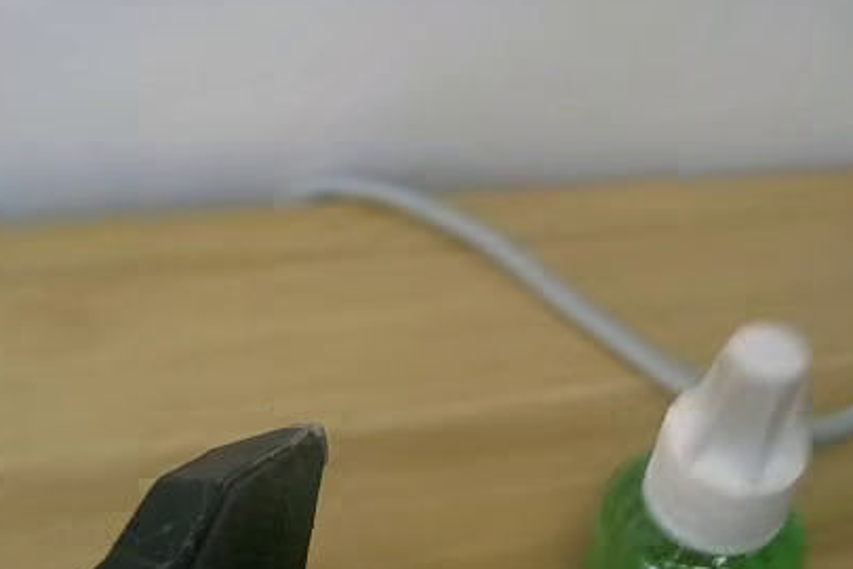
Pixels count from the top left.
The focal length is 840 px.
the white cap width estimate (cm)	2.5
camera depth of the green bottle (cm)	15.0
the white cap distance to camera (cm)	13.9
